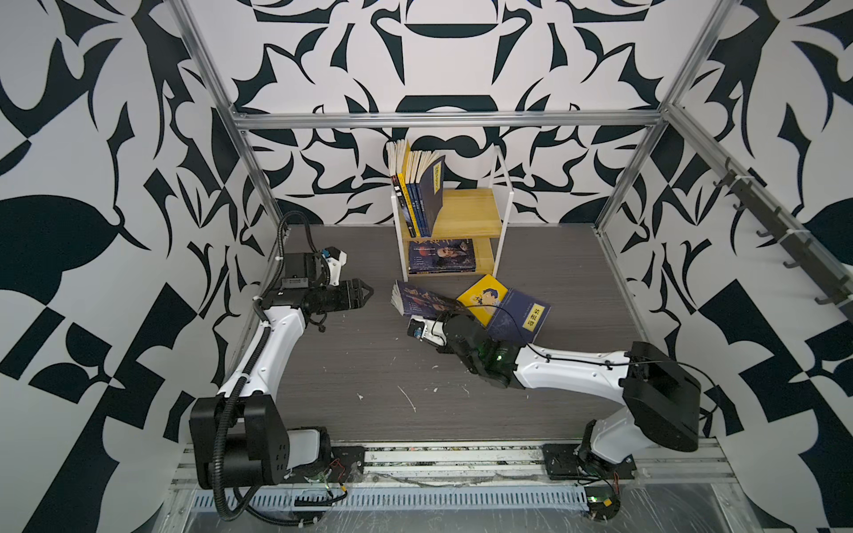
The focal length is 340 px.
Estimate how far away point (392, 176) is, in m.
0.768
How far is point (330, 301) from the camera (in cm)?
72.9
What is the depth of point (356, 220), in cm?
126.1
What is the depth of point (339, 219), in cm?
127.7
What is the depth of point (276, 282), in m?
0.652
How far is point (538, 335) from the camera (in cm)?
93.9
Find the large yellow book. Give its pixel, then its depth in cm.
(403, 174), 78.9 cm
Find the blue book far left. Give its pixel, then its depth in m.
(418, 169), 0.820 m
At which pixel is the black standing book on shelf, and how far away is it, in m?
(394, 164), 0.792 m
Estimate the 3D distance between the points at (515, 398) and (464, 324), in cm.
35.9
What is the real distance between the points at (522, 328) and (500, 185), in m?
0.502
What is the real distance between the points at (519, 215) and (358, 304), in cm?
74.9
